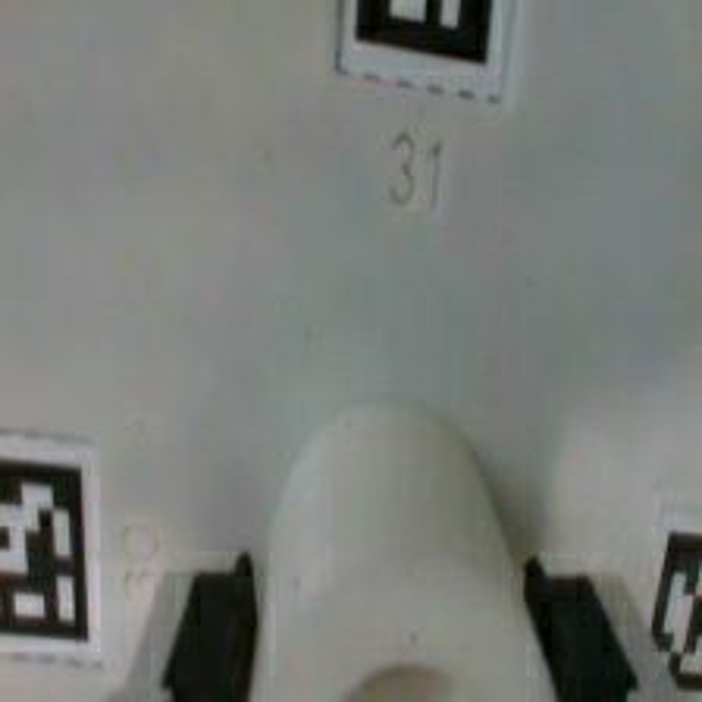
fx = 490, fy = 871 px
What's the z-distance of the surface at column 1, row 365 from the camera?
Looks like 8.1 centimetres.
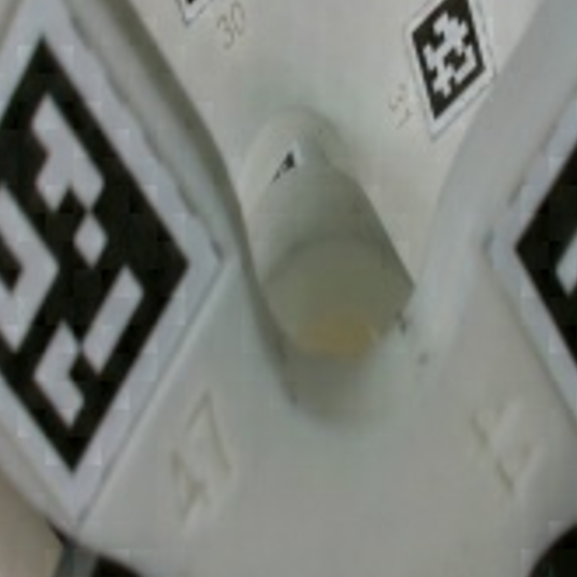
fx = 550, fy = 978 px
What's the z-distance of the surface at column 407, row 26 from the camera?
Looks like 19.3 centimetres.
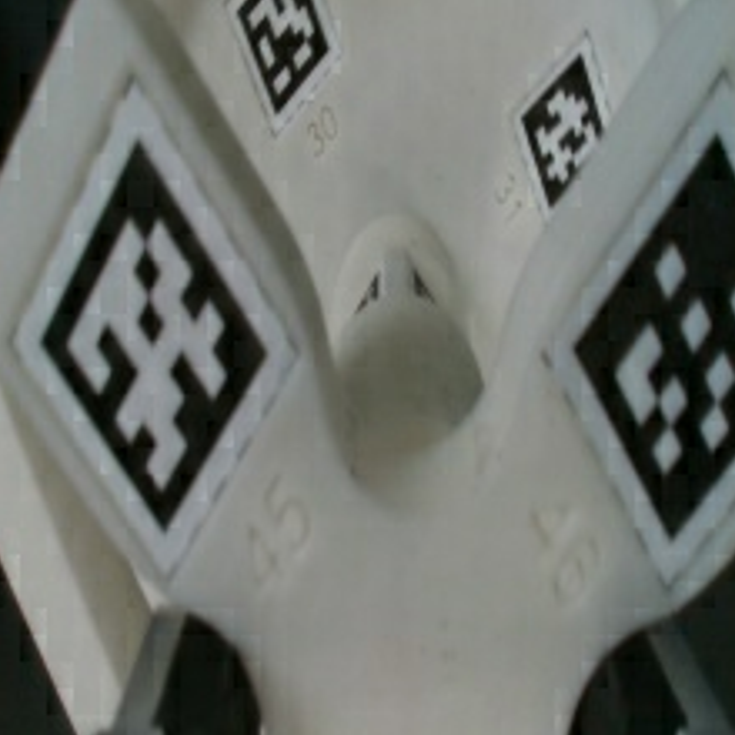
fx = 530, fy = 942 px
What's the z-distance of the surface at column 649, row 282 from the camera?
Looks like 5.9 centimetres.
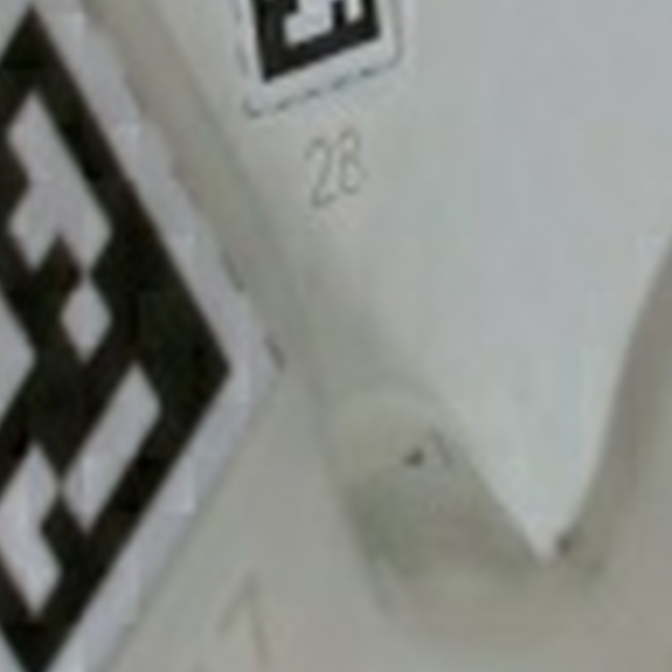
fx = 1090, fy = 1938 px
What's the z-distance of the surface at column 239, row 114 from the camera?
Looks like 18.2 centimetres.
